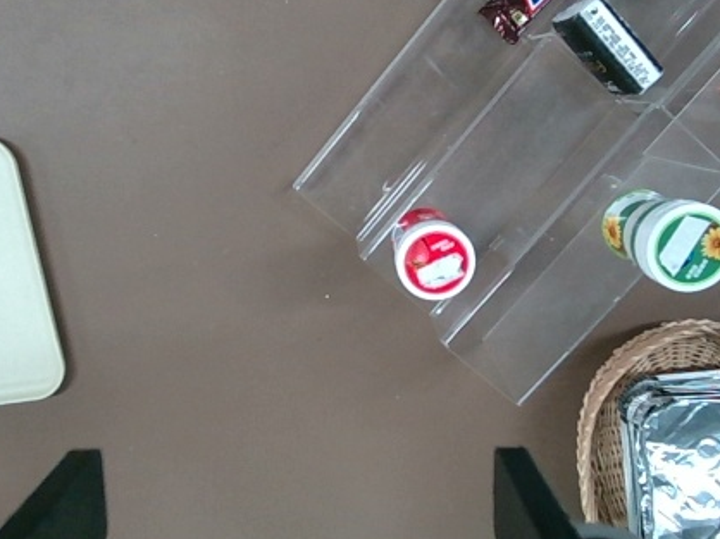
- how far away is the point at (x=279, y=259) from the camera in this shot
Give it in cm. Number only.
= 61.6
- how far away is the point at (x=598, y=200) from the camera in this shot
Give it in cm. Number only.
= 59.3
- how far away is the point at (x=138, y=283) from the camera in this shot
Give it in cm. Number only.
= 62.1
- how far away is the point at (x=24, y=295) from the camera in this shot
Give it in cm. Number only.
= 62.2
